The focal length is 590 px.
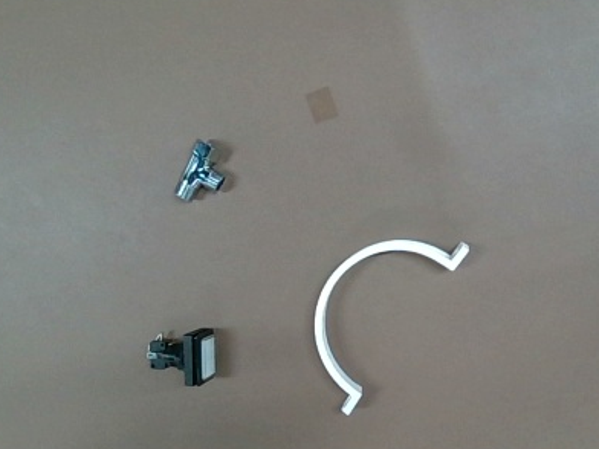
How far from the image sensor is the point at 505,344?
1.812 feet

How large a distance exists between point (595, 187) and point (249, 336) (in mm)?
364

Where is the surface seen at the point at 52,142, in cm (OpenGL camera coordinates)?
(-23.8, 7.9, -61.4)

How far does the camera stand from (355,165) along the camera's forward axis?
1.866ft

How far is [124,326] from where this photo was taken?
0.61m

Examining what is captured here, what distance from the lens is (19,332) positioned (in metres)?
0.63

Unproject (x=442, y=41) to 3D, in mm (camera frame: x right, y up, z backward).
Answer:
(135, 172, -552)

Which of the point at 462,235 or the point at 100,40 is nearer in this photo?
the point at 462,235

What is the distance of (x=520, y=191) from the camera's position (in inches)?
21.46

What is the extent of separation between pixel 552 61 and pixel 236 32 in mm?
300

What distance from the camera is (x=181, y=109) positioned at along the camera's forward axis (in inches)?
23.33

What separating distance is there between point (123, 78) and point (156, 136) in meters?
0.06

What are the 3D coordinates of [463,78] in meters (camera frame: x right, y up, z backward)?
(0.155, 0.138, -0.550)

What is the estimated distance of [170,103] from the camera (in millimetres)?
594

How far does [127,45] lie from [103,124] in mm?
80

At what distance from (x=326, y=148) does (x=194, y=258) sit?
0.17m

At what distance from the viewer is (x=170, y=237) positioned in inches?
23.60

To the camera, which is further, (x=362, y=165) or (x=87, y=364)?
(x=87, y=364)

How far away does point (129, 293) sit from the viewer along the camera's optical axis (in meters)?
0.61

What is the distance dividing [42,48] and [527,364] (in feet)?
1.84

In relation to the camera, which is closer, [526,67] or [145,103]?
[526,67]
